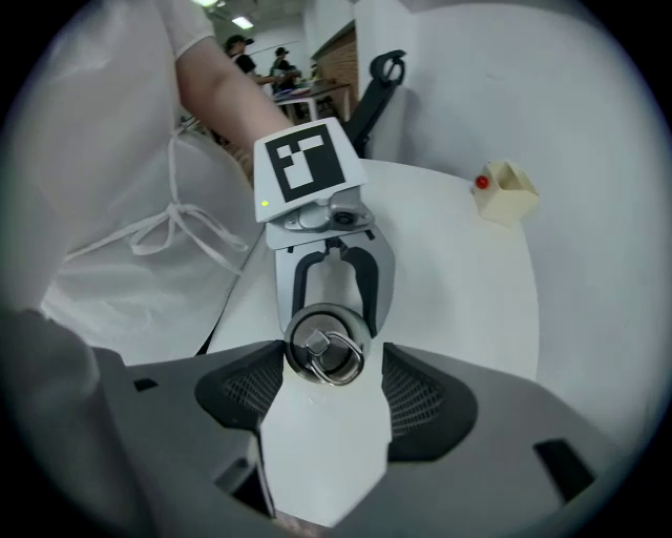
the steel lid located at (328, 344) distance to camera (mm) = 94
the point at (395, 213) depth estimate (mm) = 312
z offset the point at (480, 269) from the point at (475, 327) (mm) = 38
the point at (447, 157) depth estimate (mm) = 587
